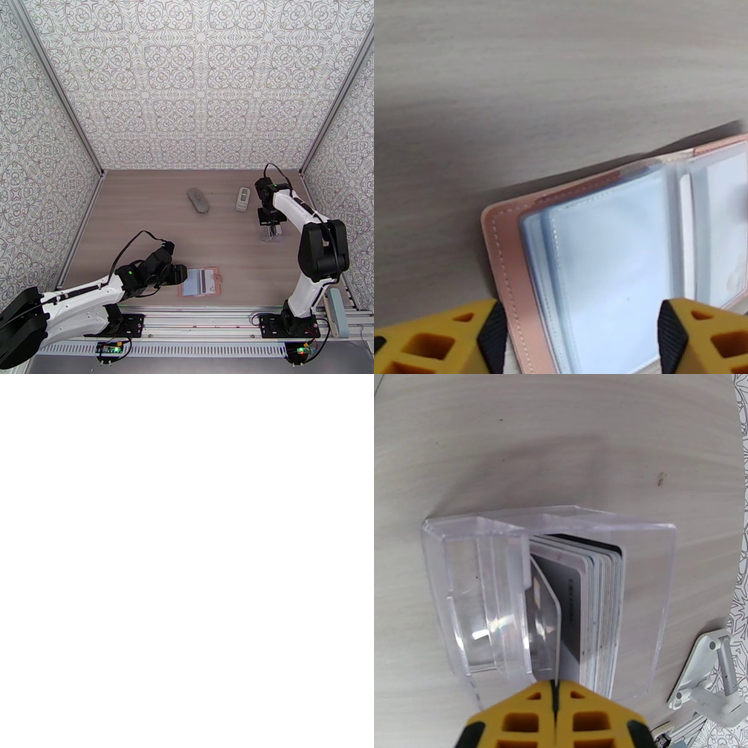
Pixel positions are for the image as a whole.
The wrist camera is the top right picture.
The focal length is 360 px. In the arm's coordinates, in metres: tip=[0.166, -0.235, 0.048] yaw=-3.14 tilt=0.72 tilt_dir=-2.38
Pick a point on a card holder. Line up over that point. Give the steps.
Card holder: at (627, 263)
Spot straight below the gripper: (519, 278)
Error right in the image ~ 0.044 m
Error up in the image ~ 0.000 m
Image right, in the arm's axes = (cos(yaw), sin(yaw)) = (cos(-3.14), sin(-3.14)) = (-1.000, -0.002)
Image up, in the arm's axes = (-sin(yaw), cos(yaw)) = (0.002, -1.000)
Move = error right * image right + error up * image up = 0.044 * (-1.000, -0.002) + 0.000 * (0.002, -1.000) = (-0.044, 0.000) m
Target = tip + move = (0.166, -0.235) + (-0.044, 0.000) = (0.122, -0.235) m
Distance to move = sqrt((-0.044)**2 + 0.000**2) = 0.044 m
Lined up before the move (within 0.02 m)? 0.044 >= 0.02, so no
